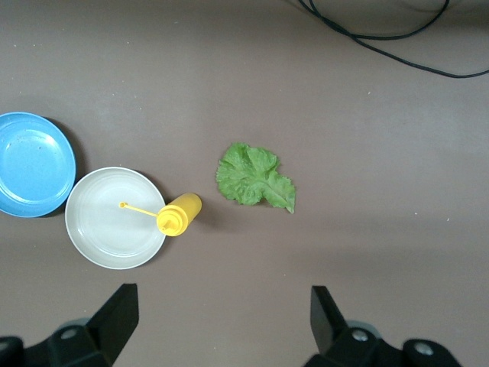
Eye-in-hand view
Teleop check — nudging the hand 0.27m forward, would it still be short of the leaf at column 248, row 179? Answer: yes
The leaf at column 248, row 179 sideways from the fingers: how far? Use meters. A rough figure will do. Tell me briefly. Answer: 0.02m right.
